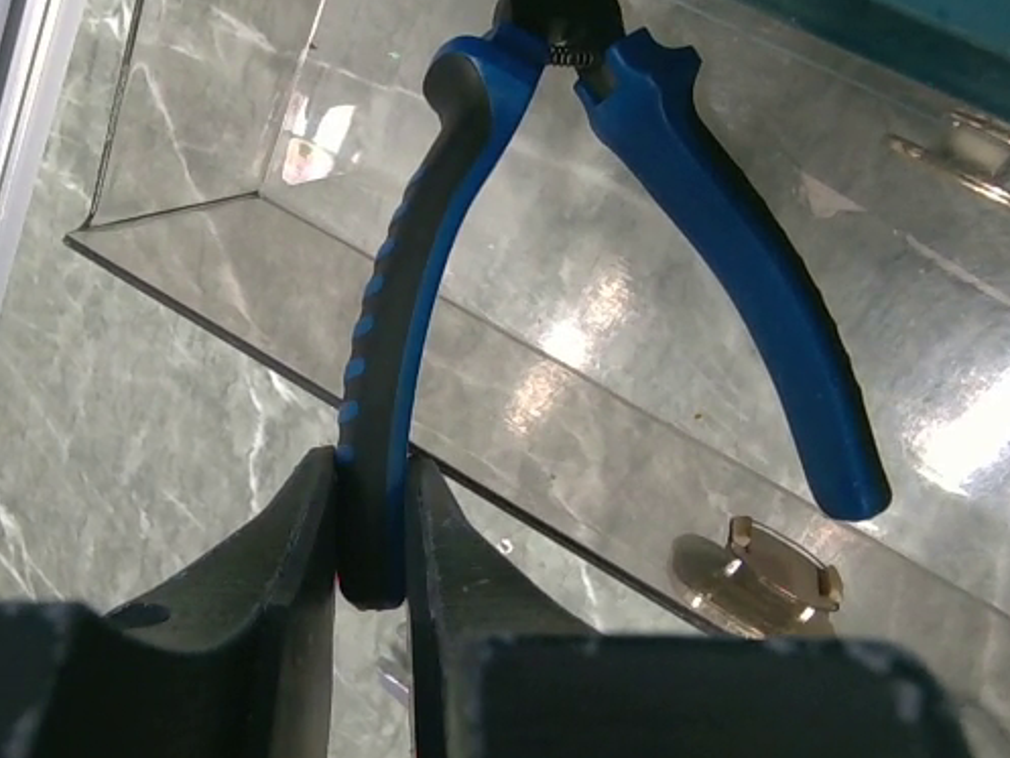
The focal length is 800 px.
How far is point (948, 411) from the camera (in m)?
0.254
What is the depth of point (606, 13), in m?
0.151
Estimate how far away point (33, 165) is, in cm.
36.9
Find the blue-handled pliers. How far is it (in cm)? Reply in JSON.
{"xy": [557, 9], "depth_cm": 14.9}
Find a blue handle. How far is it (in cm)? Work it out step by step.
Position in the image: (639, 100)
Endpoints: (620, 42), (862, 518)
Apparent span = sqrt((862 - 620)^2 + (518 - 42)^2) = 534 px
Real span: about 10.5 cm
Distance = focal length * real span / apparent span = 800 * 10.5 / 534 = 15.7 cm
